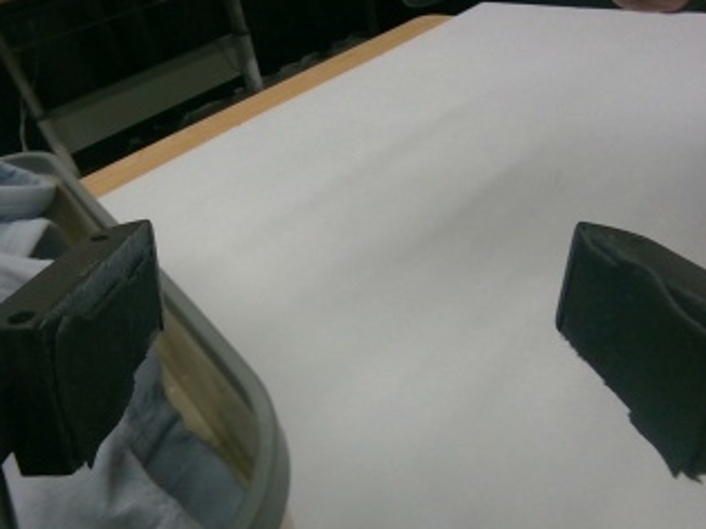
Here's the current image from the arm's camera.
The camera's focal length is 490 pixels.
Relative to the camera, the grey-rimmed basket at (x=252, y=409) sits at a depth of 11.9 cm.
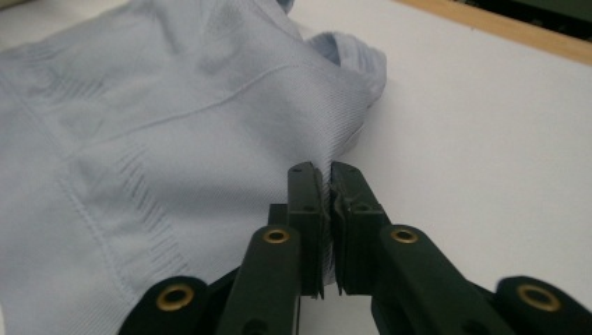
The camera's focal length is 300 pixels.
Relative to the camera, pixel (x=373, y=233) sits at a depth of 8.4 cm.
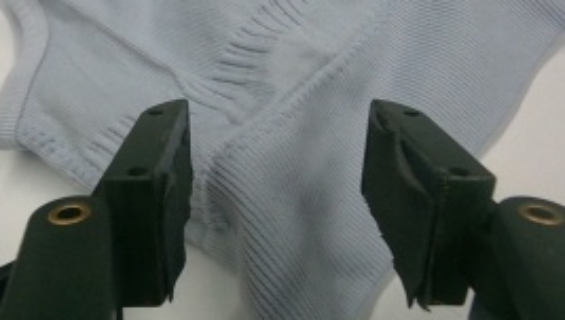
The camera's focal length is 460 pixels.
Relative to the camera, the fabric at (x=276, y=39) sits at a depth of 14.9 cm.
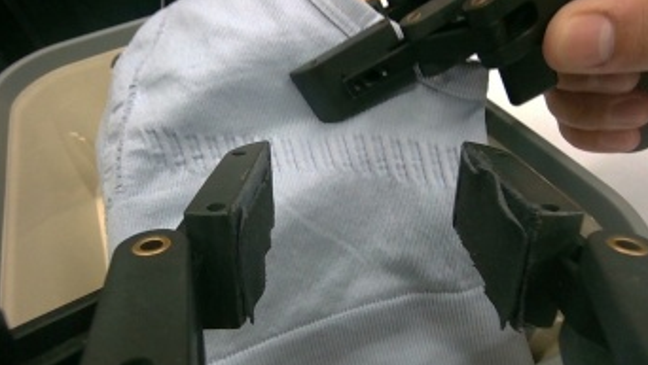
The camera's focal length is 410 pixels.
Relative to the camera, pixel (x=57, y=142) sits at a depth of 25.2 cm.
